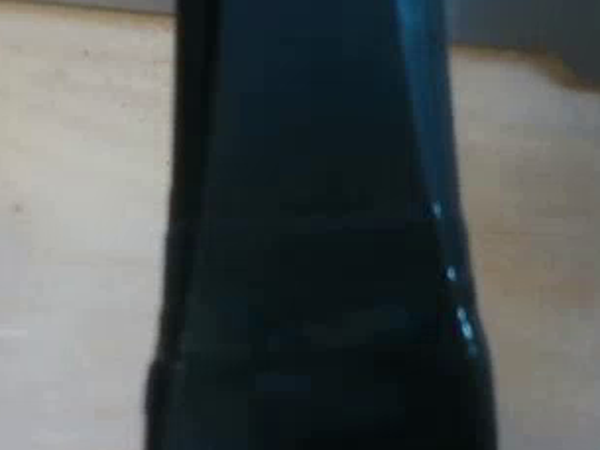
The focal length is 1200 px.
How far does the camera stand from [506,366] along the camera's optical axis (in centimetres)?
27.2

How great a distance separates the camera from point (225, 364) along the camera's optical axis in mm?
87

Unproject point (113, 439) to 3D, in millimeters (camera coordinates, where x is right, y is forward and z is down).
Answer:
(-42, 267, 48)

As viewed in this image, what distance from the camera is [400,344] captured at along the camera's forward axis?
0.087 m

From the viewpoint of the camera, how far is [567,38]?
0.255 m

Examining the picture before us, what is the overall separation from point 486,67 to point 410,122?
0.658ft

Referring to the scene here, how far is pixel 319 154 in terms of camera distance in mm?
92

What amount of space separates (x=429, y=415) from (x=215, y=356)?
1.6 cm

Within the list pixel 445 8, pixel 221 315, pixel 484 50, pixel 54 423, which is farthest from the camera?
pixel 484 50

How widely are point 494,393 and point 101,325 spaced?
0.298ft

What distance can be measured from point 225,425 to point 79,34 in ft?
0.709

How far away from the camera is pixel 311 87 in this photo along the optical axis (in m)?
0.093

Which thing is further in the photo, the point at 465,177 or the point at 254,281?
the point at 465,177

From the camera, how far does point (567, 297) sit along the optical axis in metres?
0.276

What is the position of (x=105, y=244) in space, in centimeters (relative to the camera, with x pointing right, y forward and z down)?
(-4.5, 27.7, 0.5)

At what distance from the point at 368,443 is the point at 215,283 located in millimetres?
16

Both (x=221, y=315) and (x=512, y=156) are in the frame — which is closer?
(x=221, y=315)

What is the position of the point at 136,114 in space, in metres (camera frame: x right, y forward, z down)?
(-0.038, 0.284, -0.026)

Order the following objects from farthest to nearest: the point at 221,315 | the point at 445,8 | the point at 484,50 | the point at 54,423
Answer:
1. the point at 484,50
2. the point at 54,423
3. the point at 445,8
4. the point at 221,315

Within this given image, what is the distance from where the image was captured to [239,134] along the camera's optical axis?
0.302ft

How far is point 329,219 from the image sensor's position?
0.090m

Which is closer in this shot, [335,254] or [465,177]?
[335,254]
